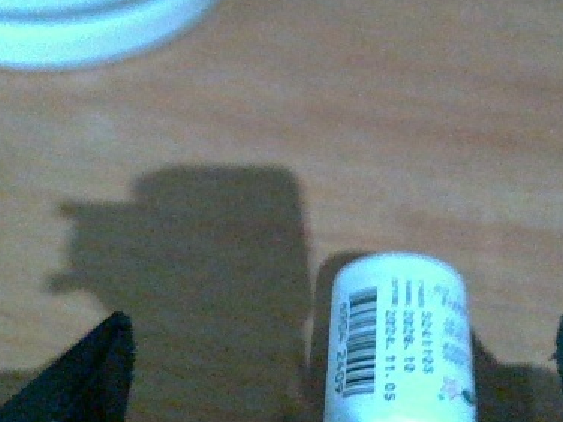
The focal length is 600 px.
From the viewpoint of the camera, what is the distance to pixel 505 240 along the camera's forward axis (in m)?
0.175

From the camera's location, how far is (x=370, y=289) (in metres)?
0.126

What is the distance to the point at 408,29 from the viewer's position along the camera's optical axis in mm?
238

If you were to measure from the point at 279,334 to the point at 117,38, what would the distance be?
125mm

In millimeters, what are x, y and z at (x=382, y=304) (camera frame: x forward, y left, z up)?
(123, -21, -19)

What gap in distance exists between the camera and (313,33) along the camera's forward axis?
0.765 feet

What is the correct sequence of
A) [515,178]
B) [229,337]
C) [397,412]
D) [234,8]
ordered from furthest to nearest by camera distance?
[234,8] → [515,178] → [229,337] → [397,412]

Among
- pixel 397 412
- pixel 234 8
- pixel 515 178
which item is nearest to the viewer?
pixel 397 412

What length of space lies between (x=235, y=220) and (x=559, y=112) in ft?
0.412

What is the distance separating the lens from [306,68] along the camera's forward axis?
22.0cm

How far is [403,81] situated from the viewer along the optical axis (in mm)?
218

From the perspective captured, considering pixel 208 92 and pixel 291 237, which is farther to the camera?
pixel 208 92

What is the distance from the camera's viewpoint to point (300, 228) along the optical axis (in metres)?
0.173

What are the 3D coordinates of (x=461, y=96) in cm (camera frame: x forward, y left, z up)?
(21.4, -6.5, 4.1)

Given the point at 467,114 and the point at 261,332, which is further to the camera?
the point at 467,114

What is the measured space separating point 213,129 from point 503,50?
12.2 cm

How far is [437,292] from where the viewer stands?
0.126m

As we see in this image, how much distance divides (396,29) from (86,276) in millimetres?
155

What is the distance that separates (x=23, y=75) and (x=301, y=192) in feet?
0.360

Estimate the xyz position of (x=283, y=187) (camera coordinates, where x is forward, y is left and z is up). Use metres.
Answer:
(0.182, -0.001, 0.007)

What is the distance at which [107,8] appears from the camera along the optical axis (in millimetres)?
206

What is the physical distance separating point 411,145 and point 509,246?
0.152ft

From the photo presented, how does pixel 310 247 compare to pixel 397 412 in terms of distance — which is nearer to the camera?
pixel 397 412
